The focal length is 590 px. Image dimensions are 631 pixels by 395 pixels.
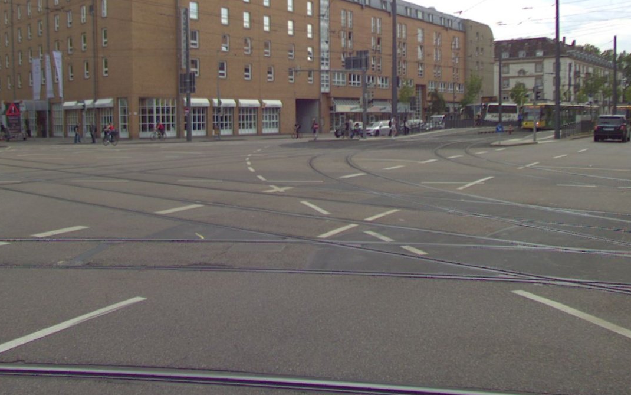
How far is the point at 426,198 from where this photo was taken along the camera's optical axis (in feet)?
41.0

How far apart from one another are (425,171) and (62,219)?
41.0 feet

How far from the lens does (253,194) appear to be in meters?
13.8

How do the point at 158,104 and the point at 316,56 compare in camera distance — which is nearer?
the point at 158,104

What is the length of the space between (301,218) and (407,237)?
7.46ft

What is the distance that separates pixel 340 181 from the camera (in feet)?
54.4

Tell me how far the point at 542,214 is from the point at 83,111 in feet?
181

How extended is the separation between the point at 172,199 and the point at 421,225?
6027 mm

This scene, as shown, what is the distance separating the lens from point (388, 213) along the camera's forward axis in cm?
1063

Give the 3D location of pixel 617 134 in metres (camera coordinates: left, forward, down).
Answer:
(-19.18, 38.67, -3.94)

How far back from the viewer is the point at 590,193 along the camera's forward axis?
13.3 m

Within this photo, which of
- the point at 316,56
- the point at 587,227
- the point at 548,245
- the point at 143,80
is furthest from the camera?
the point at 316,56

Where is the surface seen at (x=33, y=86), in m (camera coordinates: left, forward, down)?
(33.65, 67.24, -12.76)

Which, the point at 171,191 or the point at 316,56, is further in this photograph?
the point at 316,56

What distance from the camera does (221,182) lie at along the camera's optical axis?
16476 mm

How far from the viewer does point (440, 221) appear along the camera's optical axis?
31.4 ft

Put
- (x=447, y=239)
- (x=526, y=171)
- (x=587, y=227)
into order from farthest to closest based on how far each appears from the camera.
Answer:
(x=526, y=171) → (x=587, y=227) → (x=447, y=239)

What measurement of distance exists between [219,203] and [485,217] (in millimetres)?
5217

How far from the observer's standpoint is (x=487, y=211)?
1072 centimetres

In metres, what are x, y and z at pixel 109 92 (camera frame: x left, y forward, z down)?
(19.64, 54.42, -9.66)

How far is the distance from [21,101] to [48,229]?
70232 millimetres

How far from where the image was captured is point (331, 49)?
7589cm

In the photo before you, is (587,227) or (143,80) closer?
(587,227)
